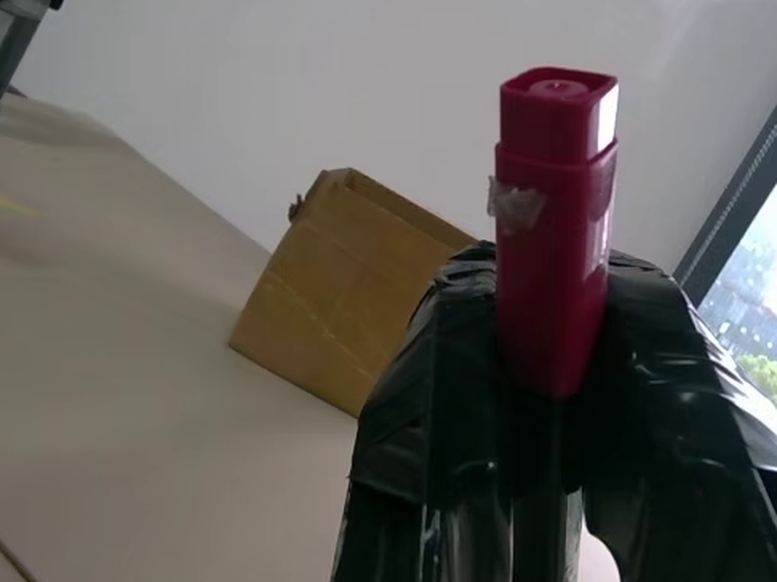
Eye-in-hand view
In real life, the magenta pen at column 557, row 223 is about 3.4 centimetres long.
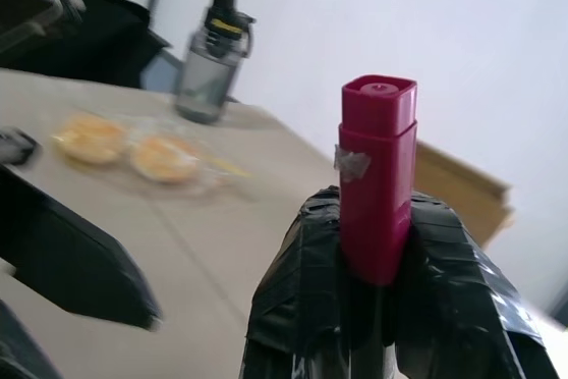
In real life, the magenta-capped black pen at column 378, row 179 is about 3.4 centimetres long.
